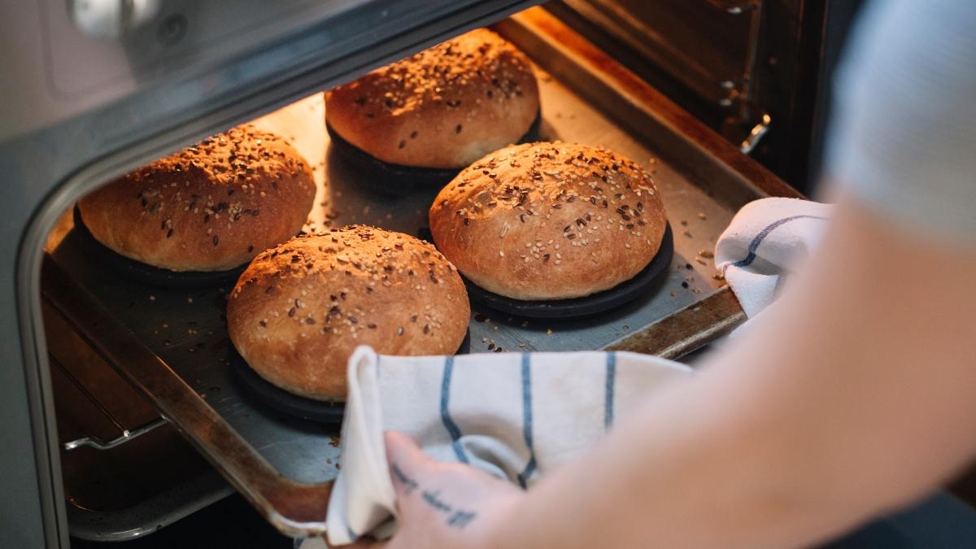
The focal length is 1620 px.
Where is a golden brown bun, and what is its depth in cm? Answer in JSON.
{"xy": [342, 306], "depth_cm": 78.8}
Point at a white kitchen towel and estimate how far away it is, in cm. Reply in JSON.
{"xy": [477, 417], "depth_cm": 69.8}
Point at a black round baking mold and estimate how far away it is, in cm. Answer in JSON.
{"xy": [292, 398], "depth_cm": 79.2}
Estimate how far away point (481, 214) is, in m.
0.86
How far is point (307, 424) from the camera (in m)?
0.79
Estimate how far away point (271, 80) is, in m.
0.65
